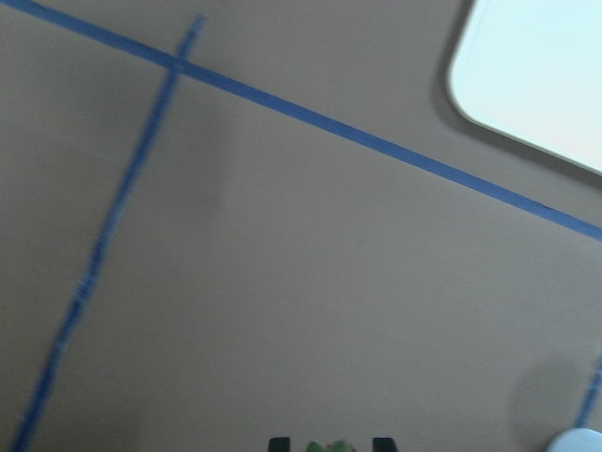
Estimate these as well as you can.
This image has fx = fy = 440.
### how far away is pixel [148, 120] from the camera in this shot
310mm

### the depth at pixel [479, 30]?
334mm

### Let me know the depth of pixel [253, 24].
317mm

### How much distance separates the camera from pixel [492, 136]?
336mm

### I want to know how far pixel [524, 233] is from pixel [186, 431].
295mm

